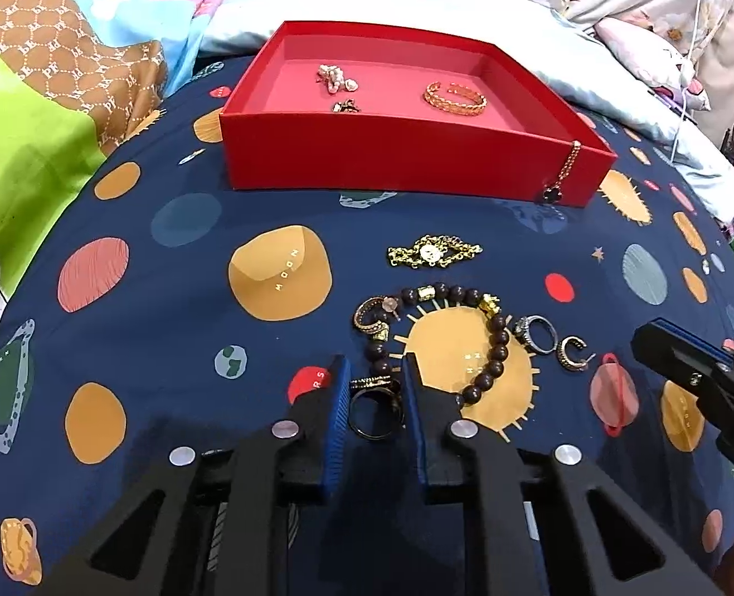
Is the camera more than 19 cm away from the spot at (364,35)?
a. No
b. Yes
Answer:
b
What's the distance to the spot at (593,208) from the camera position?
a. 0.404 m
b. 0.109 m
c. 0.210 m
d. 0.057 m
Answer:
c
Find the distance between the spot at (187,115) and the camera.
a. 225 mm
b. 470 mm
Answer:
a
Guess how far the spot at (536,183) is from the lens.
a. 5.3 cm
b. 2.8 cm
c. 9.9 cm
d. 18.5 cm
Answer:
d
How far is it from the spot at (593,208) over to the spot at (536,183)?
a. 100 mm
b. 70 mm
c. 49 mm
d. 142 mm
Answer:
b
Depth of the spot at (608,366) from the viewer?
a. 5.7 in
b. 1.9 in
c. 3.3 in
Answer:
a
